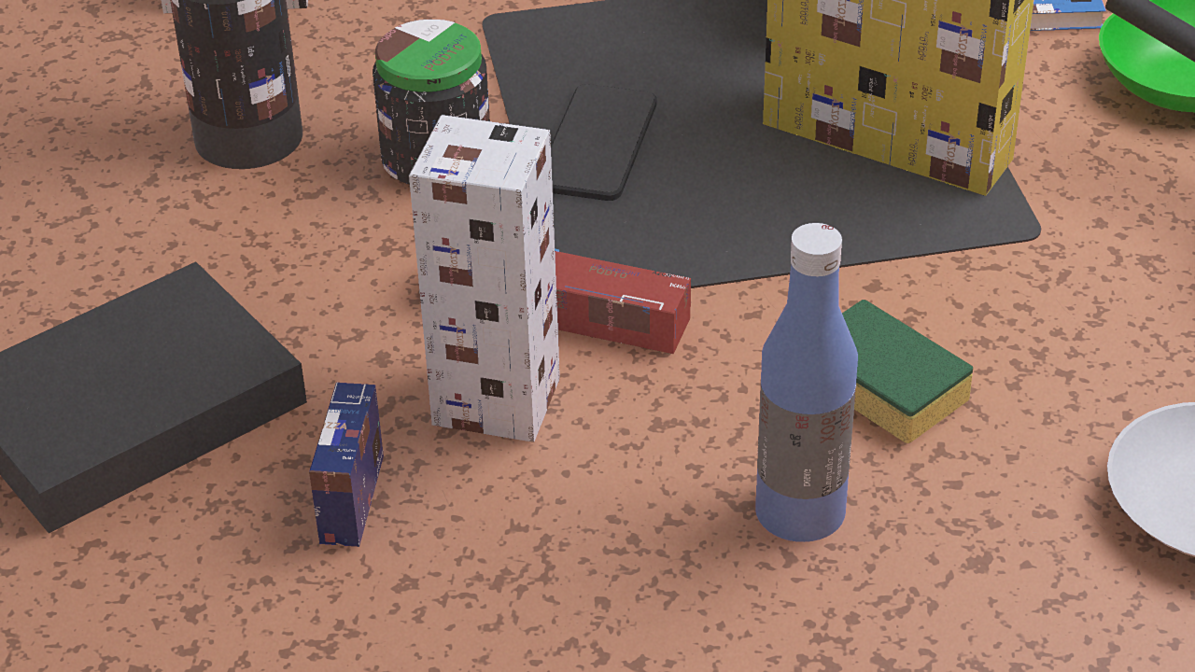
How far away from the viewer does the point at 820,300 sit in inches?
52.95

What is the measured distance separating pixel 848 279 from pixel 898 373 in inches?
5.74

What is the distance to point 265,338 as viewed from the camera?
156.6 centimetres

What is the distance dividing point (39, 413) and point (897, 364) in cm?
58.8

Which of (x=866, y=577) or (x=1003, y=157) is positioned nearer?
(x=866, y=577)

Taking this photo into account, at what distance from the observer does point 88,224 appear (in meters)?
1.730

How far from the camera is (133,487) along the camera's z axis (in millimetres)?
1506

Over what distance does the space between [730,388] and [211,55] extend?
19.06 inches

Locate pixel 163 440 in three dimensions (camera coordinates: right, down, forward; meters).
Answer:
(-0.292, 0.070, 1.501)

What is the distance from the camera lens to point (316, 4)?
6.432 ft

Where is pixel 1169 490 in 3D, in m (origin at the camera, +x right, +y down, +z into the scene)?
(0.381, 0.103, 1.486)

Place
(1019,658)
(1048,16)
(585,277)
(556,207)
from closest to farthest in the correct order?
(1019,658)
(585,277)
(556,207)
(1048,16)

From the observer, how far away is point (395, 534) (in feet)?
4.837

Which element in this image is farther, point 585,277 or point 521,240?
point 585,277

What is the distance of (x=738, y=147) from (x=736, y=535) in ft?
1.401

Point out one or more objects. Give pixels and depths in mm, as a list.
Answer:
- box [135,393]: 1525 mm

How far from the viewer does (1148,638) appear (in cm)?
139.5

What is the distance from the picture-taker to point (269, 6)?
5.580ft
